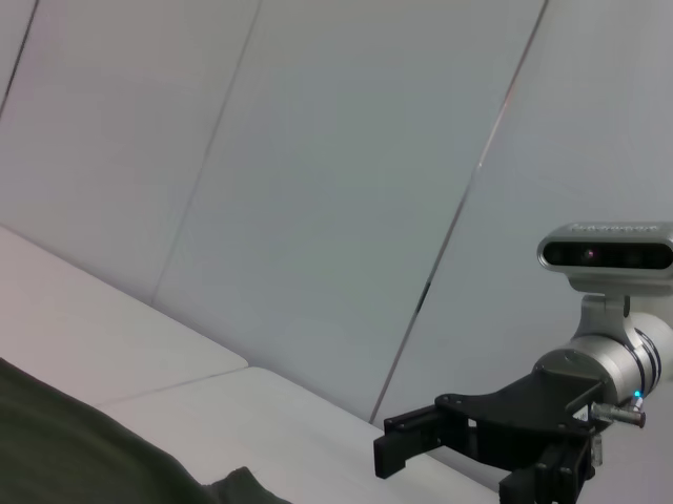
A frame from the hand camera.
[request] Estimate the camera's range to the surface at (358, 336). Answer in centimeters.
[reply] 88.0 cm
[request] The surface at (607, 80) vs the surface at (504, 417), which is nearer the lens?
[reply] the surface at (504, 417)
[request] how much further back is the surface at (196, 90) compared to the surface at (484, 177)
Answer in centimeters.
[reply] 15.1 cm
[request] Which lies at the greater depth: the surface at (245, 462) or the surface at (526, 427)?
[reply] the surface at (245, 462)
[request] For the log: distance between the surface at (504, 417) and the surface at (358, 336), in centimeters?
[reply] 52.7 cm
